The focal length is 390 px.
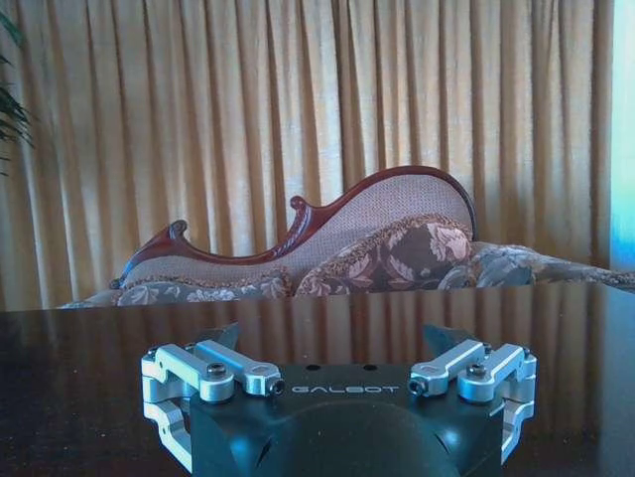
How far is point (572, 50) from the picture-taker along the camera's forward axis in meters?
2.227

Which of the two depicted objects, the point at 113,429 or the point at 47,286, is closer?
the point at 113,429

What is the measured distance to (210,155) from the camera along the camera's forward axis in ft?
7.493

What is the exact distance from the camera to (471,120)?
227.1 cm

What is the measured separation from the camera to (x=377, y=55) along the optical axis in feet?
7.359

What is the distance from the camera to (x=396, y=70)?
2.253m

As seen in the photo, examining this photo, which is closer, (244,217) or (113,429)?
(113,429)

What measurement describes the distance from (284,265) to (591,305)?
1.327 m

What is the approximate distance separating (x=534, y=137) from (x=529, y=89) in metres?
0.276

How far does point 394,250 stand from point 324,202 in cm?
83.8

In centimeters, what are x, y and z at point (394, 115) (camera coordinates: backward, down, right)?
(-228.2, -73.4, 47.7)

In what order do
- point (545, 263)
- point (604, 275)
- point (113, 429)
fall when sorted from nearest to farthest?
point (113, 429)
point (604, 275)
point (545, 263)

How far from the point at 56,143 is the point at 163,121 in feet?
2.167

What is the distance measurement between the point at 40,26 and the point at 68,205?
1.028m

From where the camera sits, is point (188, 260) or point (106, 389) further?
point (188, 260)

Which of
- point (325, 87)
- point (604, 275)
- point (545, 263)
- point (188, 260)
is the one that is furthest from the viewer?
point (325, 87)

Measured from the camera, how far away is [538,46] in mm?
2231

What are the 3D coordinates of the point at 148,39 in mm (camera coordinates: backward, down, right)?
(-2224, -1162, -953)

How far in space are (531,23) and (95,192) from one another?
2.740 m

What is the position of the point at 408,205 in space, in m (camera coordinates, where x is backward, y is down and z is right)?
(-1.698, -0.154, 0.415)

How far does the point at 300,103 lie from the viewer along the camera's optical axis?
2.241 m

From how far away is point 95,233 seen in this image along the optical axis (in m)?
2.352

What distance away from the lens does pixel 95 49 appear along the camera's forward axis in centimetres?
222.8
